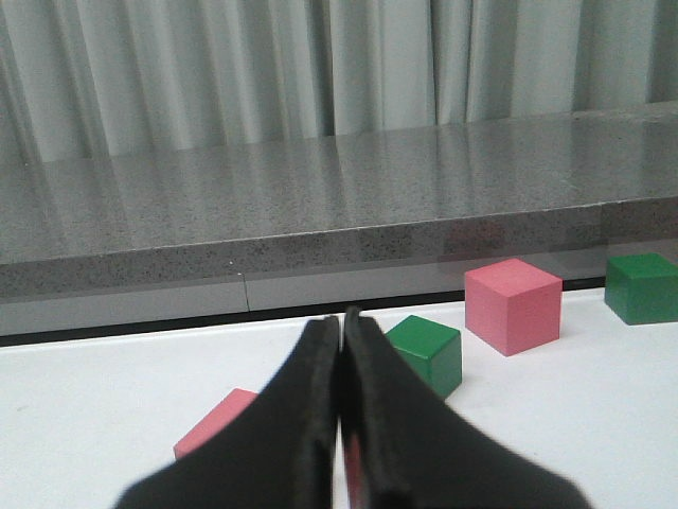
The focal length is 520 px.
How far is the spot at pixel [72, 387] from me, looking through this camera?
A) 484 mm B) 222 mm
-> A)
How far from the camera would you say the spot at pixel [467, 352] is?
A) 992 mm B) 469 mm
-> B)
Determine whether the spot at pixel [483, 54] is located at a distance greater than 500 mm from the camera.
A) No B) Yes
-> B)
